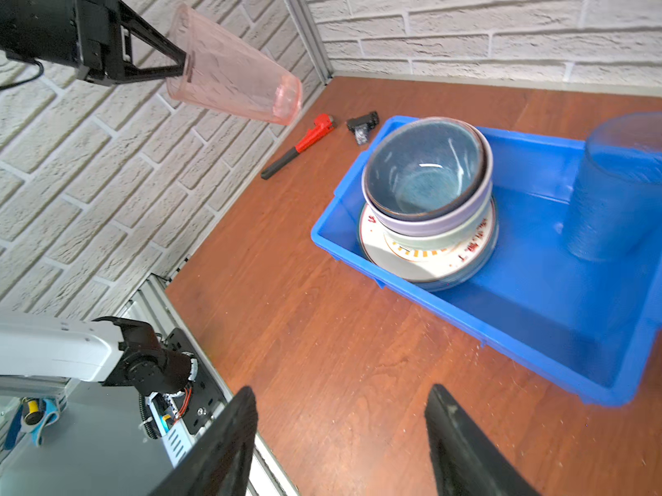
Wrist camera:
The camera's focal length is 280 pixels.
To centre the bluish tumbler at pixel (634, 184) in a zoomed-in view, which direction should the image itself be dragged, right or left?

left

A vertical line starts at the photo's centre and slides sideways. To reach a side edge without ever crossing the bluish tumbler at pixel (634, 184), which way should it slide, left or right?

left

